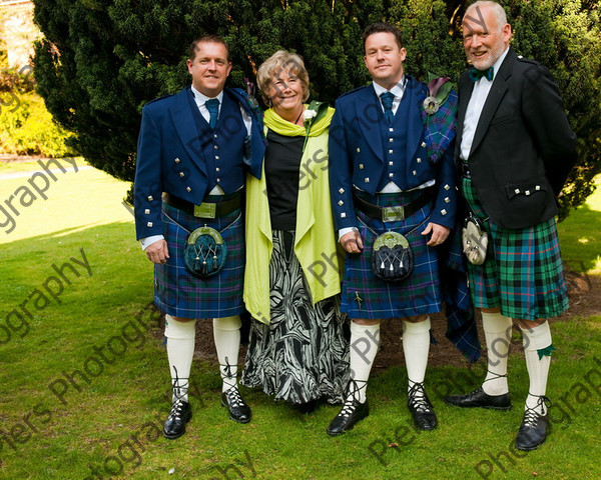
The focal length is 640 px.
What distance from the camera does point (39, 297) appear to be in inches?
226

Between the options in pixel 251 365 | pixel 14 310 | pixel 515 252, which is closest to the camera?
pixel 515 252

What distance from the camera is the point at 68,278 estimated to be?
21.1ft

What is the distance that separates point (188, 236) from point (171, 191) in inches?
9.0

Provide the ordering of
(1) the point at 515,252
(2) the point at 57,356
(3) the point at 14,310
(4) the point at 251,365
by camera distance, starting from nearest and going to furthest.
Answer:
(1) the point at 515,252 < (4) the point at 251,365 < (2) the point at 57,356 < (3) the point at 14,310

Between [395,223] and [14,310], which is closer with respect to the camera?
[395,223]

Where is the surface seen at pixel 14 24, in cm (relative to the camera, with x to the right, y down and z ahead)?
(-574, -433, 1283)

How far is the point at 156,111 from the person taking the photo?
2963mm

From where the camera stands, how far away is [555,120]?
267 centimetres

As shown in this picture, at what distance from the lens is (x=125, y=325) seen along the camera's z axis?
16.3 ft

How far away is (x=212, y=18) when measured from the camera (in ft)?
11.0

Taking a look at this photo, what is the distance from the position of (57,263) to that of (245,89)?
440cm

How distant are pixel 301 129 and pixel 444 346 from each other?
1918mm

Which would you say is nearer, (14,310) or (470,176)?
(470,176)

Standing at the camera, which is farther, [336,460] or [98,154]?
[98,154]

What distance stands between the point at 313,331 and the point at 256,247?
0.52 meters

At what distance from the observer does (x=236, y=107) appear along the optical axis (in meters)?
3.14

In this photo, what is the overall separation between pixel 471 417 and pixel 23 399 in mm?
2480

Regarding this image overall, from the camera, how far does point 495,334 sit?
3.11 meters

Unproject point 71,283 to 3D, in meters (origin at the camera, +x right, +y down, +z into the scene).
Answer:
(-2.24, 0.43, 6.26)

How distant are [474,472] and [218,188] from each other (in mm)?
1704

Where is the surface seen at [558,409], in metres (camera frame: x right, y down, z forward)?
(1.28, 0.84, 3.18)

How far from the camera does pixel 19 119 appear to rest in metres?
14.4
